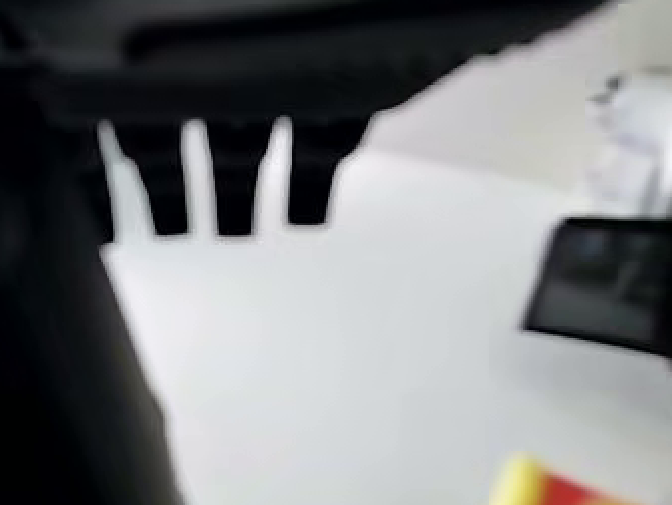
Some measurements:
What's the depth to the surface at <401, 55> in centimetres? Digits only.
7

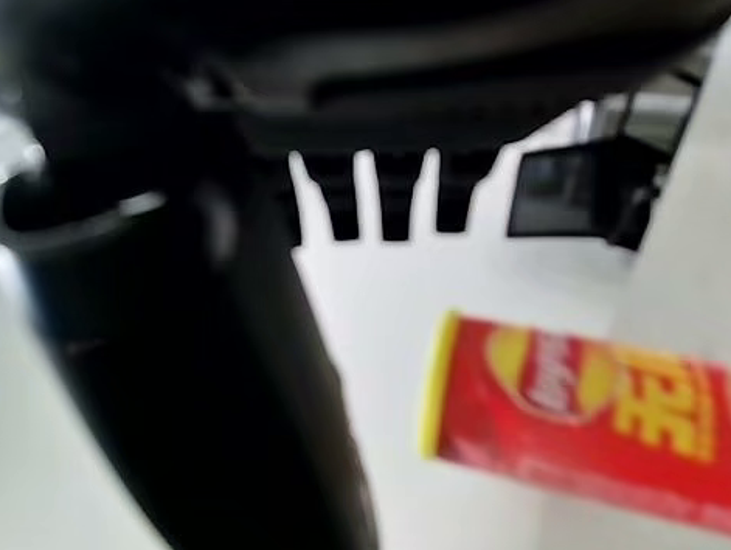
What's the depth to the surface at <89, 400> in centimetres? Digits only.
6

